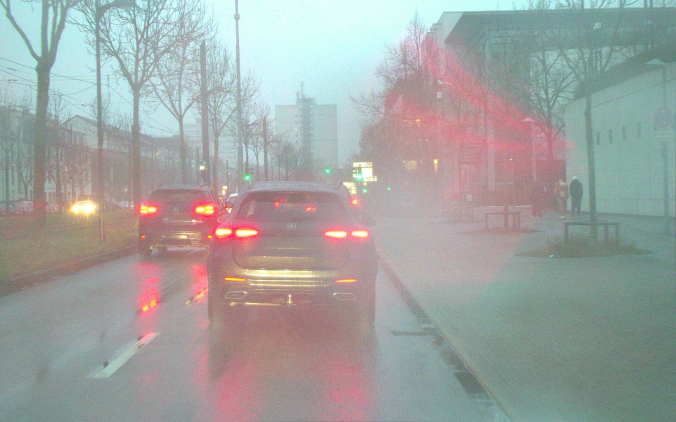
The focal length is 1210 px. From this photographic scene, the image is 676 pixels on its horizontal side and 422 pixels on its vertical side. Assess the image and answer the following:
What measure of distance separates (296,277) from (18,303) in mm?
5130

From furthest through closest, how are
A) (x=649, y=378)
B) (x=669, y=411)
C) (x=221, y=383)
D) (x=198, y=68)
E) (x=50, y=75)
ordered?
(x=198, y=68) > (x=50, y=75) > (x=221, y=383) > (x=649, y=378) > (x=669, y=411)

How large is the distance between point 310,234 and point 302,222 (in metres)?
0.15

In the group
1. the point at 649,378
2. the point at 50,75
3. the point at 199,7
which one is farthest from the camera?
the point at 199,7

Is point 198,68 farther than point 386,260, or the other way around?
point 198,68

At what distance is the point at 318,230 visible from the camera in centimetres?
1240

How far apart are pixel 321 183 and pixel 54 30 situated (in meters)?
14.7

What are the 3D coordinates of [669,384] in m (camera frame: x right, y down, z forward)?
(2.48, 1.31, 8.95)

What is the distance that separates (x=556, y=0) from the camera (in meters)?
25.6

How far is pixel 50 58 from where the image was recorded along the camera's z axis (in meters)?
25.4

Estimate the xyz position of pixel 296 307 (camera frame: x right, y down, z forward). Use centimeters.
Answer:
(-40, 102, 1231)

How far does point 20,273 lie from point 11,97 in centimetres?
4790

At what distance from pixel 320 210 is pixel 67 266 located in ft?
34.5

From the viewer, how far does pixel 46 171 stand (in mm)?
25443

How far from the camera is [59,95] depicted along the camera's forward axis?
25514 millimetres

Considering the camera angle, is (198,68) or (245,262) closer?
(245,262)

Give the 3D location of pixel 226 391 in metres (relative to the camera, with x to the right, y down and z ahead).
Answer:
(-1.11, 1.88, 12.29)

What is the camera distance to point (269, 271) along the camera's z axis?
12.4m

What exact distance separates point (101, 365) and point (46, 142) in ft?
51.4

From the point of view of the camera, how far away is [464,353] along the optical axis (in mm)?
11160

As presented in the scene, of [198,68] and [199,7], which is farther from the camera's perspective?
[198,68]

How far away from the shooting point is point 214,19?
38.8 metres

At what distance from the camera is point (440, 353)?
38.3 feet
